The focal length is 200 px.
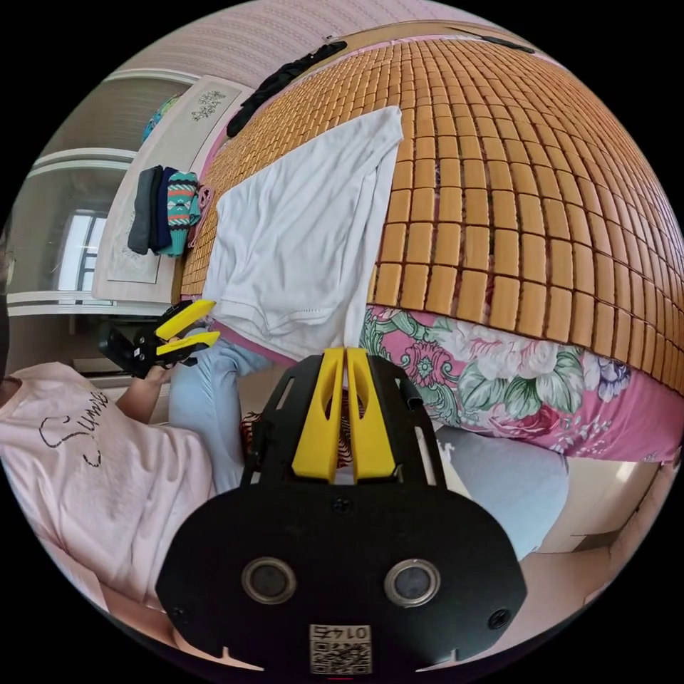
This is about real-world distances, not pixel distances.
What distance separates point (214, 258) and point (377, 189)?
446 millimetres

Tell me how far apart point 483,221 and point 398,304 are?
11.4 centimetres

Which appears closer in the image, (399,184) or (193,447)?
(399,184)

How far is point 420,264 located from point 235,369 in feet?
1.976

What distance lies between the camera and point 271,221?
10.95 inches

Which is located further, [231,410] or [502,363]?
[231,410]

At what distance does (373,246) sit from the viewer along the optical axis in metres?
0.182

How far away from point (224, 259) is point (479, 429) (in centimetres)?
54.4

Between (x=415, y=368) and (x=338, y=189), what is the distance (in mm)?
231

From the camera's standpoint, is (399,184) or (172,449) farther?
(172,449)

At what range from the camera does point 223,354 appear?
54.6cm

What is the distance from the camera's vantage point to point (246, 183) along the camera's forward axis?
13.71 inches

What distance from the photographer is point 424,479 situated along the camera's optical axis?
0.175 feet

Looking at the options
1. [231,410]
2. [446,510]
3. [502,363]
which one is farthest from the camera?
[231,410]

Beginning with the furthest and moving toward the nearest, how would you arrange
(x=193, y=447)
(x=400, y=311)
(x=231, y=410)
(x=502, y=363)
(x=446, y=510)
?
(x=231, y=410) → (x=193, y=447) → (x=400, y=311) → (x=502, y=363) → (x=446, y=510)

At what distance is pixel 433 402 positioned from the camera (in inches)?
7.08

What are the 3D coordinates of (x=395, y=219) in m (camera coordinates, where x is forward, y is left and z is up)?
(0.177, -0.056, 0.130)

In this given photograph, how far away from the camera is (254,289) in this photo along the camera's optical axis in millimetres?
299

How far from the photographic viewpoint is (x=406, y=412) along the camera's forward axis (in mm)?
76

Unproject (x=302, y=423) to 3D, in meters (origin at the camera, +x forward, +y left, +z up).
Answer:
(0.073, 0.014, -0.029)

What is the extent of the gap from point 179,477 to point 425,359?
14.69 inches

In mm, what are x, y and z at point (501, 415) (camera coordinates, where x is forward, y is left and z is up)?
(143, -147, -62)

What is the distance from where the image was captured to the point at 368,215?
0.609 ft
